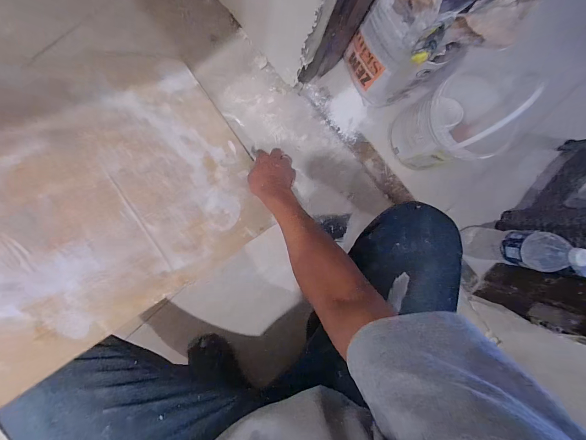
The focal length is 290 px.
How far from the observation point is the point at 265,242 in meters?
0.690

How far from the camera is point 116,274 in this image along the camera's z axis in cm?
39.5

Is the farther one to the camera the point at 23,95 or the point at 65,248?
the point at 23,95

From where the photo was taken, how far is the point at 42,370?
0.320m

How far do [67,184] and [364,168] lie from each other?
58.8 centimetres

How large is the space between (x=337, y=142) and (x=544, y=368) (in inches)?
26.03

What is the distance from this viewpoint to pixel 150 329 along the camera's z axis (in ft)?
2.114

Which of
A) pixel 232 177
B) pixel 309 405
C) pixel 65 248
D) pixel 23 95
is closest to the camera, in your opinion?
pixel 309 405

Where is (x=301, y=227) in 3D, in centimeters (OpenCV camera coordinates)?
(1.3, 1.2, 43.5)

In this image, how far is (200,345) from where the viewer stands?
2.103 feet

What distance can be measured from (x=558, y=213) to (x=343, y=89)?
0.551 meters

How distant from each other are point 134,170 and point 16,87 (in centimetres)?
19.0

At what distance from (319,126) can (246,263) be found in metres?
0.375

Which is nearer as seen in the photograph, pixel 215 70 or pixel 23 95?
pixel 23 95

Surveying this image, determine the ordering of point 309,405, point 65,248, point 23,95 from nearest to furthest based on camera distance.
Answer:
point 309,405
point 65,248
point 23,95

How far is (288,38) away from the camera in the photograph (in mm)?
545

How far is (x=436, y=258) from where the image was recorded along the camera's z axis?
415 millimetres

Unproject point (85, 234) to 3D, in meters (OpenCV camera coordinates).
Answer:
(-0.289, 0.020, 0.394)

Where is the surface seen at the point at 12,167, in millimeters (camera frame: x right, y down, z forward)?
(-372, -70, 373)

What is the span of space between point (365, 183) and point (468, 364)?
522 millimetres

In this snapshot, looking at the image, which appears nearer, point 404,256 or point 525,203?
point 404,256

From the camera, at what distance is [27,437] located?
365 mm

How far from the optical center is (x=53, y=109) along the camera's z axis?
0.430 m
